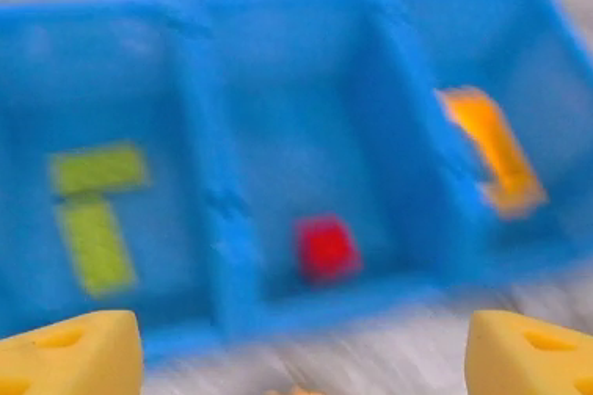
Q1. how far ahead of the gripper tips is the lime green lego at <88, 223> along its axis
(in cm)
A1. approx. 28.3 centimeters

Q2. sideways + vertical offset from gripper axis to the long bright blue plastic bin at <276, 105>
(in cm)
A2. left 2.0 centimeters, then down 15.2 centimeters

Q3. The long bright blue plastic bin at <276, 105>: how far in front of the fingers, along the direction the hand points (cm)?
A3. approx. 41.6 centimeters

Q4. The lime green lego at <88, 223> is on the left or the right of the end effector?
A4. left

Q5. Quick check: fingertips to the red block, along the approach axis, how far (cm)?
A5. approx. 27.5 centimeters

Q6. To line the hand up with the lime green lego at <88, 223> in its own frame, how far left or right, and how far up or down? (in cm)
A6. left 14.7 centimeters, then down 18.2 centimeters

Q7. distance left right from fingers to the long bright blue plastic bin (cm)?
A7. left 2.0 centimeters

